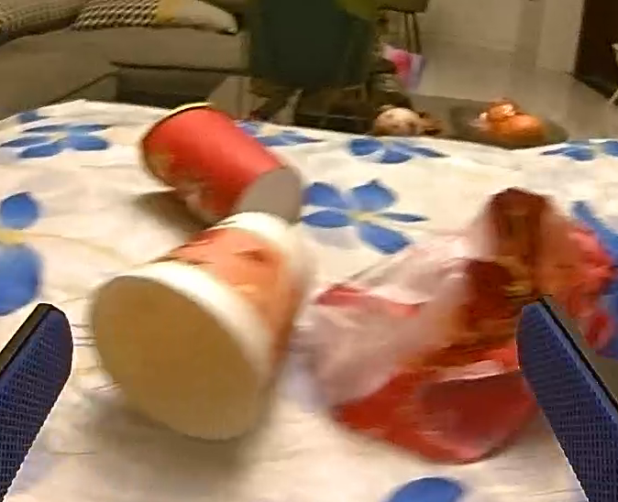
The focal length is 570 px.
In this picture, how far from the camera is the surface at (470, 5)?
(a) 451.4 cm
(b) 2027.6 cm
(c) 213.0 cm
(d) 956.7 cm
(a) 451.4 cm
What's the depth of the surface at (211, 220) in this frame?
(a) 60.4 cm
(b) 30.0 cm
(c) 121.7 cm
(b) 30.0 cm
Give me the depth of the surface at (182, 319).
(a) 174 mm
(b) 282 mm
(a) 174 mm
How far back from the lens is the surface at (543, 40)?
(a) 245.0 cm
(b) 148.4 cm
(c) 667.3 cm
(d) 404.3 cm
(d) 404.3 cm
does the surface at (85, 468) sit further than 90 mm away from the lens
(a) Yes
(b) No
(a) Yes
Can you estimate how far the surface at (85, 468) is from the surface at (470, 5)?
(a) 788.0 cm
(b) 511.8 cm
(b) 511.8 cm
